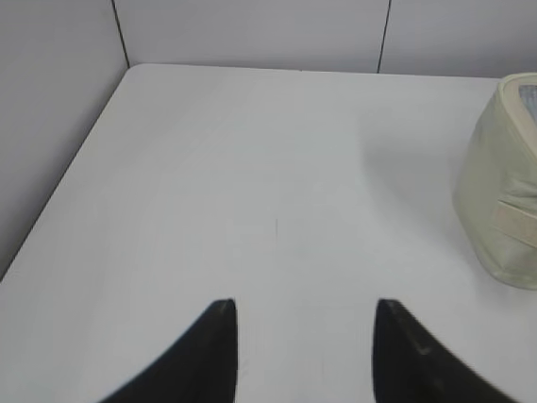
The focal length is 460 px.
(1) How far is the bag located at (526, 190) from where the fingertips are?
Solution: 31.3 cm
